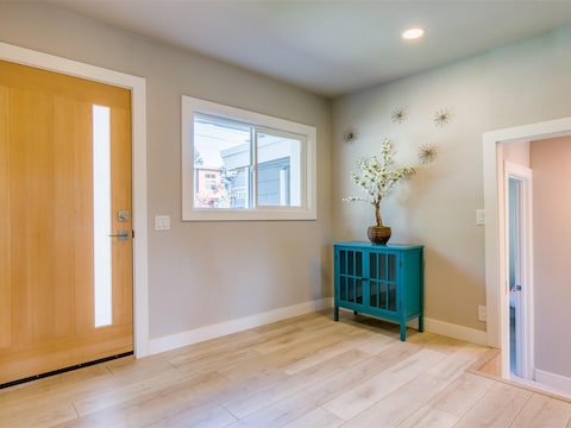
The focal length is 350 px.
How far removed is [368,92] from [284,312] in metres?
2.54

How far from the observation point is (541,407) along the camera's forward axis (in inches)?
74.5

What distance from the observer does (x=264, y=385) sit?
7.39ft

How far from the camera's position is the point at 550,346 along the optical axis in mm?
3625

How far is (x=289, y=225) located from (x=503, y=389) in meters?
2.33

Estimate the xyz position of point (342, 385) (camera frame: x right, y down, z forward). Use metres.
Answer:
(0.37, 1.10, 2.21)

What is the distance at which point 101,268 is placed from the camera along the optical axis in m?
2.62

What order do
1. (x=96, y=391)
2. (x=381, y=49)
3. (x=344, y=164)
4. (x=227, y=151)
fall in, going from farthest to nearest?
(x=344, y=164), (x=227, y=151), (x=381, y=49), (x=96, y=391)

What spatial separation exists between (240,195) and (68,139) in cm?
149

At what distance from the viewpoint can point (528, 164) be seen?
372cm

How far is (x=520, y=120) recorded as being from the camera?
2664 mm

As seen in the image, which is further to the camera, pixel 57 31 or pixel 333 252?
pixel 333 252

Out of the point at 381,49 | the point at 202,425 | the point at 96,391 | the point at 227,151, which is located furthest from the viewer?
the point at 227,151

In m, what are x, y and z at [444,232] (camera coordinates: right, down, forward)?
(1.46, 0.17, 3.11)

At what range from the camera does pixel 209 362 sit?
264 centimetres

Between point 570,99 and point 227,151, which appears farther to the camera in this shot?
point 227,151

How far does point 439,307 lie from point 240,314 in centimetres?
187

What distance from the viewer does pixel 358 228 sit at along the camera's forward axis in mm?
3885

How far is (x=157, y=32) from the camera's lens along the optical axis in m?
2.70

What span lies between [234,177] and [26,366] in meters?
2.10

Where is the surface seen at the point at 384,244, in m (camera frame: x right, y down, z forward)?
(0.96, 0.29, 3.29)

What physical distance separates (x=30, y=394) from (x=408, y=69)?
12.5 feet

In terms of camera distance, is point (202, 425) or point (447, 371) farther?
point (447, 371)
